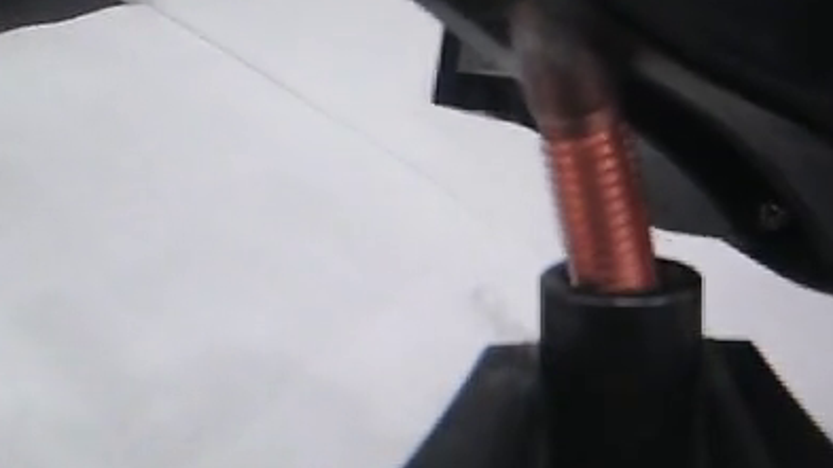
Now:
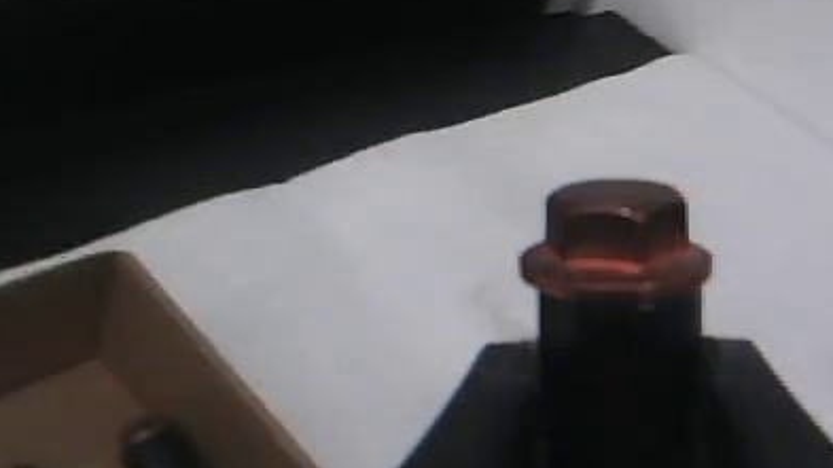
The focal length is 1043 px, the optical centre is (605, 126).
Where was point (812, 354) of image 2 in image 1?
[150, 371]
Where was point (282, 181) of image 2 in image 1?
out of view
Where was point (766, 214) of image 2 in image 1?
[124, 256]
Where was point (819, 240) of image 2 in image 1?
[180, 272]
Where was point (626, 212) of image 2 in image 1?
moved
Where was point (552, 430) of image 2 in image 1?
on the gripper
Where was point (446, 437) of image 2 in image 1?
on the gripper
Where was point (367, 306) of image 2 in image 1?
out of view
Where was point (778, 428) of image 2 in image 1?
on the gripper
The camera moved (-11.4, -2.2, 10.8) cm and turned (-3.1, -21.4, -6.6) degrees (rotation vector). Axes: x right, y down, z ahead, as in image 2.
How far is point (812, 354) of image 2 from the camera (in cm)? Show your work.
Match in image 1: (150, 371)
Lens distortion: small
Without the rotation = (150, 371) rotated by (3.1, 21.4, 6.6) degrees = (548, 266)
Disparity in x = 548 - 812 = -264 px
Pixels from centre = 548 - 605 = -57 px
Depth = (focal length * move right - pixels from centre * move ahead) / disparity = (1043 * (-11.4) - (-57) * 10.8) / (-264) = (-11890.2 - (-615.6)) / (-264) = -11274.6 / (-264) = 42.7 cm
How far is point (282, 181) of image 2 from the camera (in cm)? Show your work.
Match in image 1: out of view, so can't triangulate
Depth by eye ~ 39.3 cm
